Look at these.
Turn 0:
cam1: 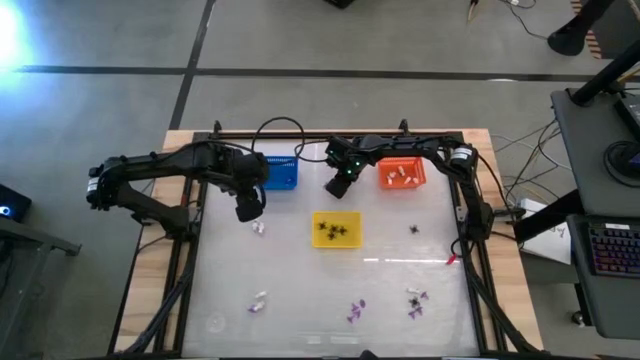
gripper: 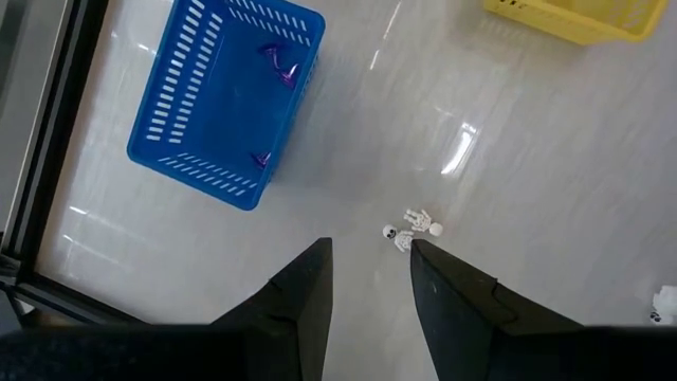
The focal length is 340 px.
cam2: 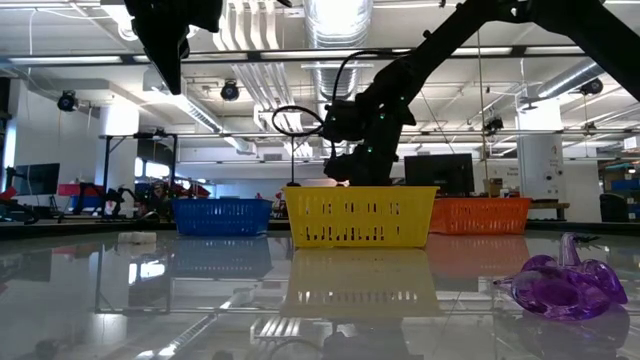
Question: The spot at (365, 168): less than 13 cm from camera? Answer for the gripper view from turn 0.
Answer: no

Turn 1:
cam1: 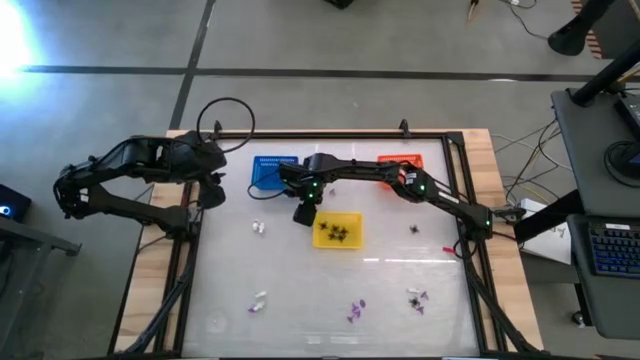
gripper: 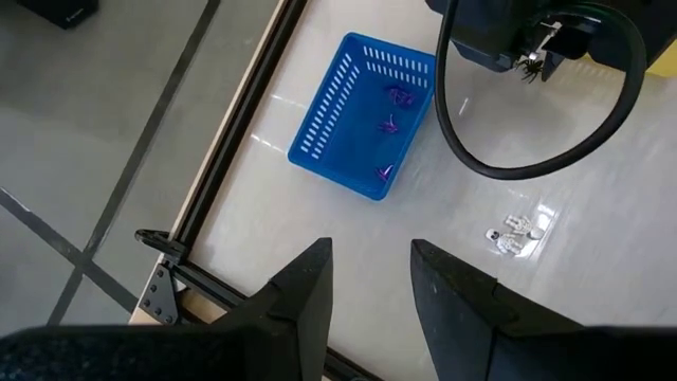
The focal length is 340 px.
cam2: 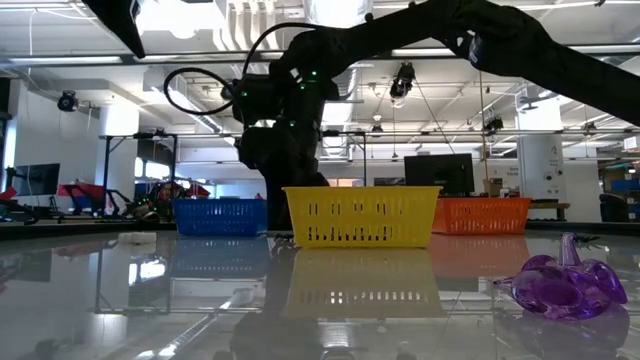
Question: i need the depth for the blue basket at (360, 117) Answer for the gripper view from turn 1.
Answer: Roughly 40.1 cm.

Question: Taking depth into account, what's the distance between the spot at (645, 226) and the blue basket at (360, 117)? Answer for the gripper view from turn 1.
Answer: Roughly 29.5 cm.

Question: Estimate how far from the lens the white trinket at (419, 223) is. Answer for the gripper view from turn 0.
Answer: About 29.9 cm.

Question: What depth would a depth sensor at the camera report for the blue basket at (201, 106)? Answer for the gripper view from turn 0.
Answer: 30.9 cm, roughly.

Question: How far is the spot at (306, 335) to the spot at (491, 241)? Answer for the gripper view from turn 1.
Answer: About 32.1 cm apart.

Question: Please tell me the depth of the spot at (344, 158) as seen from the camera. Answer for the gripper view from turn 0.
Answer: 30.5 cm, roughly.

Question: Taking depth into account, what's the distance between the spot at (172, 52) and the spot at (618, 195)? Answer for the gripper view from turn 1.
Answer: Around 185.5 cm.

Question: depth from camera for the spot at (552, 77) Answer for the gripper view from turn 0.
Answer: Approximately 27.8 cm.

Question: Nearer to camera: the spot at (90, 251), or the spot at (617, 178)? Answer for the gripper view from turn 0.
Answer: The spot at (617, 178), I think.

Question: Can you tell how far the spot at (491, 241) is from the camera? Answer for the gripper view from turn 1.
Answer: 34.4 cm.

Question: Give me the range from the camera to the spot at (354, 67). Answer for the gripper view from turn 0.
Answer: 29.6 cm, roughly.

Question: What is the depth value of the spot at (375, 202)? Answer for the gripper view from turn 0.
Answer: 30.6 cm or so.

